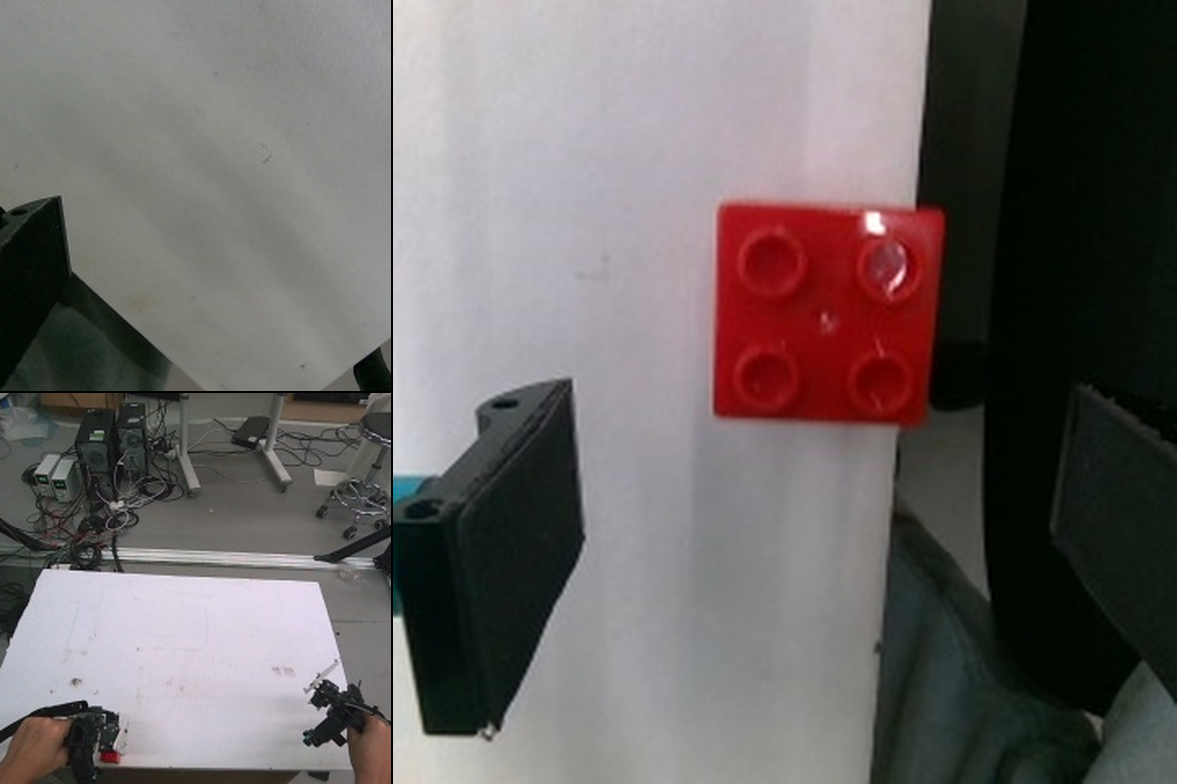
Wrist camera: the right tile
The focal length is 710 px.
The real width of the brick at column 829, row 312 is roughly 3.0cm.
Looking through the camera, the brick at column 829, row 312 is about 9.6cm away.
